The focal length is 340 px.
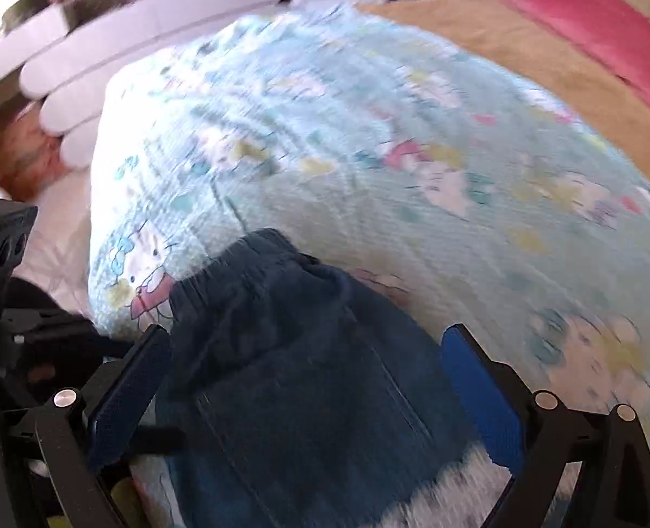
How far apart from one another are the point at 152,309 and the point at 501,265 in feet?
0.900

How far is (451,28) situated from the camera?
558mm

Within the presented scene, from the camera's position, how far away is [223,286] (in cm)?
18.5

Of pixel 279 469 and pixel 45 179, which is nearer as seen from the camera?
pixel 279 469

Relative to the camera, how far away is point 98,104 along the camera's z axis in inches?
38.79

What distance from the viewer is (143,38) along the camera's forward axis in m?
0.910

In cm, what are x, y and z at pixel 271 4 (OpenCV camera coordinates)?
(-20.8, -107.4, 107.0)

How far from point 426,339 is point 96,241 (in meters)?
0.319

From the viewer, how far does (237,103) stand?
1.293 ft

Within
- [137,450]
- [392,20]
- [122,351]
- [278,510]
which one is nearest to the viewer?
[137,450]

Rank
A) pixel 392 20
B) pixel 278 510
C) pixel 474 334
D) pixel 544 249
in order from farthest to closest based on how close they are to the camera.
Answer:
1. pixel 392 20
2. pixel 544 249
3. pixel 474 334
4. pixel 278 510

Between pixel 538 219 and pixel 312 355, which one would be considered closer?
pixel 312 355

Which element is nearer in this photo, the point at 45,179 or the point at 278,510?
the point at 278,510

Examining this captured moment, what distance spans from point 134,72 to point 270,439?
70.2 centimetres

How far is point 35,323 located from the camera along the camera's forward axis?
0.151 m

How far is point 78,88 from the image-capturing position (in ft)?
2.908

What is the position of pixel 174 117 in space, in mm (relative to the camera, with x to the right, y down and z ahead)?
(-202, -196, 386)

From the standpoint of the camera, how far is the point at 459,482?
142 mm

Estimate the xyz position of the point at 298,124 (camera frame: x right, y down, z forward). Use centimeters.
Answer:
(-2.9, -15.8, 35.8)

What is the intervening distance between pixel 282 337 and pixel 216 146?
25.3 centimetres

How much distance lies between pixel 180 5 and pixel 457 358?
1.404 m

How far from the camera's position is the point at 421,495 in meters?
0.146

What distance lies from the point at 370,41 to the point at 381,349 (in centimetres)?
54.1
